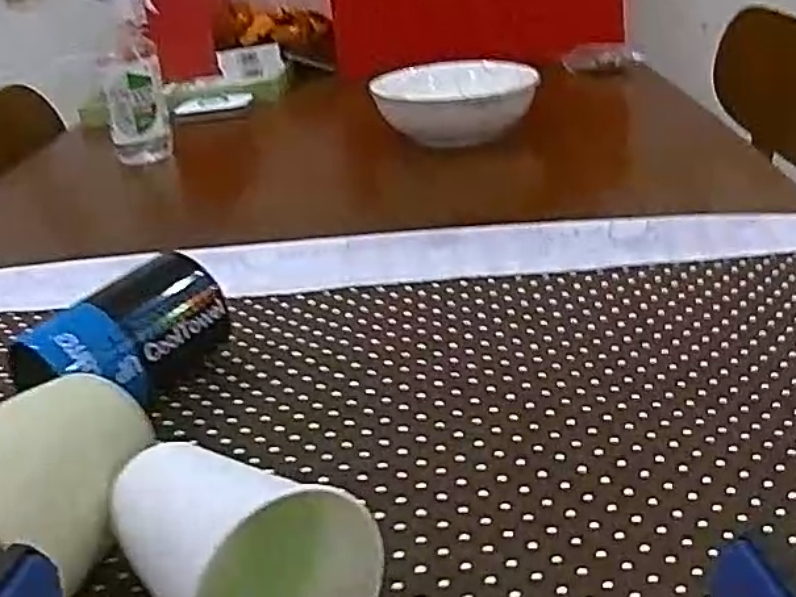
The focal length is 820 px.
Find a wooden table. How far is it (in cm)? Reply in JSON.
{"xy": [357, 178], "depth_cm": 71.7}
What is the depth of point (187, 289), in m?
0.422
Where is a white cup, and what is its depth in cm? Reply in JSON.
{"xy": [251, 539], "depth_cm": 24.9}
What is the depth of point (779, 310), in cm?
44.0
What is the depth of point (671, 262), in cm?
50.7
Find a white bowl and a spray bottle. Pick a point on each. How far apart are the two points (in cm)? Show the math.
White bowl: at (455, 101), depth ≈ 73.1 cm
Spray bottle: at (136, 105), depth ≈ 83.0 cm
Gap in the image plane ≈ 33.6 cm
Depth gap = 83.0 - 73.1 = 9.9 cm
Distance = sqrt(gap in the image plane^2 + depth gap^2) = sqrt(33.6^2 + 9.9^2) = 35.0 cm
